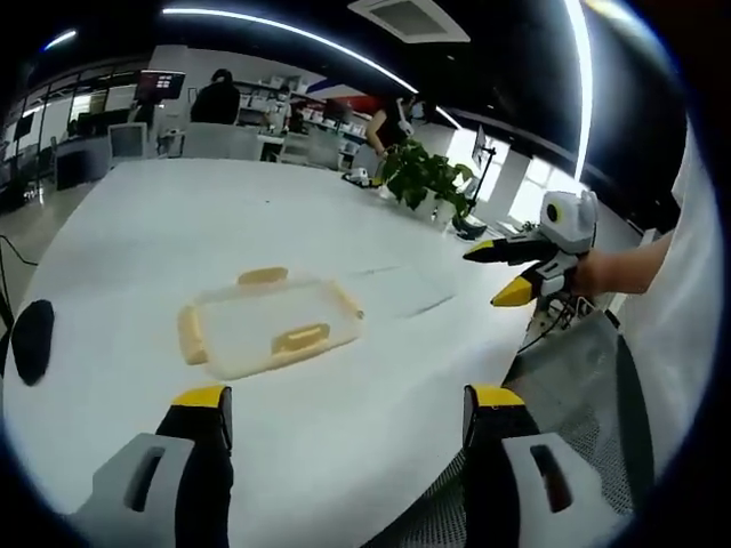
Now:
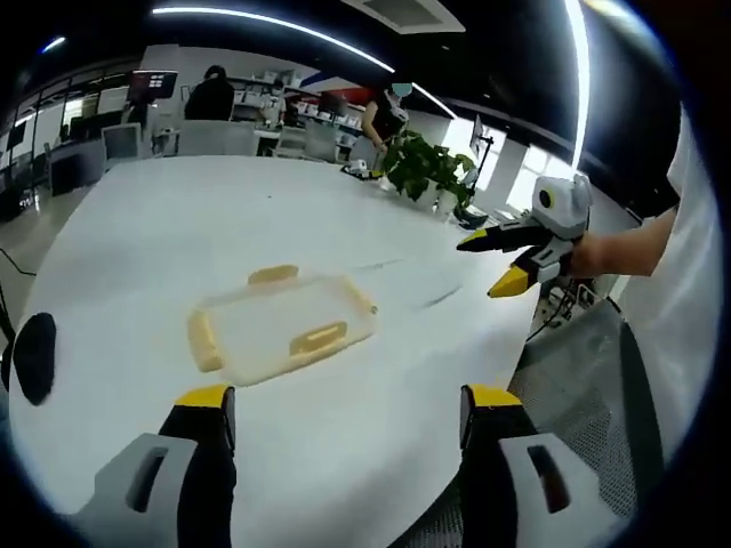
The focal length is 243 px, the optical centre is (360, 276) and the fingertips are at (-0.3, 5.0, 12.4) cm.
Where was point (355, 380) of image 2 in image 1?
[336, 381]
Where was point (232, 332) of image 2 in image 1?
[220, 329]
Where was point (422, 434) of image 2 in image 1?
[410, 440]
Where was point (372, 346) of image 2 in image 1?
[357, 349]
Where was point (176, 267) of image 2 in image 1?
[172, 265]
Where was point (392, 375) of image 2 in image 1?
[375, 378]
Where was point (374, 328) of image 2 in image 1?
[359, 332]
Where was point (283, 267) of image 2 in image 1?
[274, 269]
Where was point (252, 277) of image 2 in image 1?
[242, 278]
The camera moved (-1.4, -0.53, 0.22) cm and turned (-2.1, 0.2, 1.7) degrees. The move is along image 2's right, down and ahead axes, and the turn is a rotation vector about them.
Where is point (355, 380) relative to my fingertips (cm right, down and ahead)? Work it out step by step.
Match in image 1: (336, 381)
Lens distortion: too large to triangulate
Depth by eye: about 20.4 cm
Right of the camera: about -0.4 cm
Down from the camera: about 9.4 cm
From the fingertips = (right, down, depth) - fingertips = (-0.4, 9.4, 20.4) - (-0.3, 5.0, 12.4) = (-0.1, 4.4, 8.0) cm
Would closing now pinch that exact spot? no
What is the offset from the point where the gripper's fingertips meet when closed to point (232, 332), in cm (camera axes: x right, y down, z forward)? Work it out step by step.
Match in image 1: (220, 329)
Lens distortion: too large to triangulate
Depth by eye: about 20.2 cm
Right of the camera: about -12.1 cm
Down from the camera: about 5.3 cm
From the fingertips = (right, down, depth) - fingertips = (-12.1, 5.3, 20.2) - (-0.3, 5.0, 12.4) = (-11.8, 0.3, 7.8) cm
Would closing now pinch that exact spot? no
